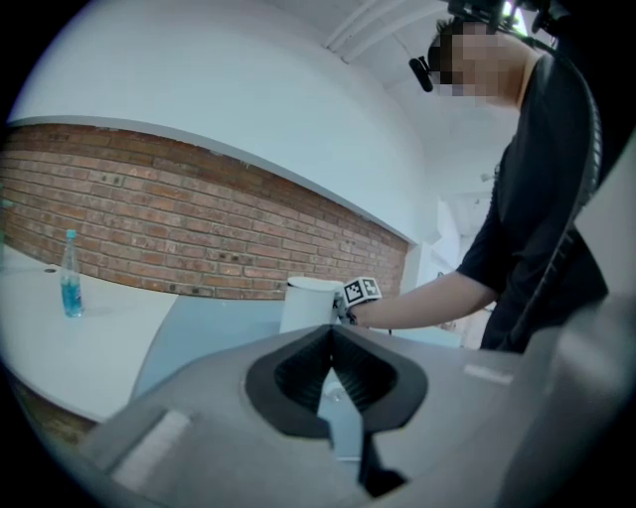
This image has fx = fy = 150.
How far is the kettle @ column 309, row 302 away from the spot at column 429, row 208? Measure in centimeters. 198.2
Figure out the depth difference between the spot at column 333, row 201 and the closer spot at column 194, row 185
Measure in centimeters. 48.0
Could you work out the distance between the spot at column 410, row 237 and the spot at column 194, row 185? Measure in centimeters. 183.2
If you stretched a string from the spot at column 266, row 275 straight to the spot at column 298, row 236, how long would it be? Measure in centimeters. 28.0
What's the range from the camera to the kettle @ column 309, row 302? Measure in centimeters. 35.2
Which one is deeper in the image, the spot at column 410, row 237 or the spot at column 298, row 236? spot at column 410, row 237
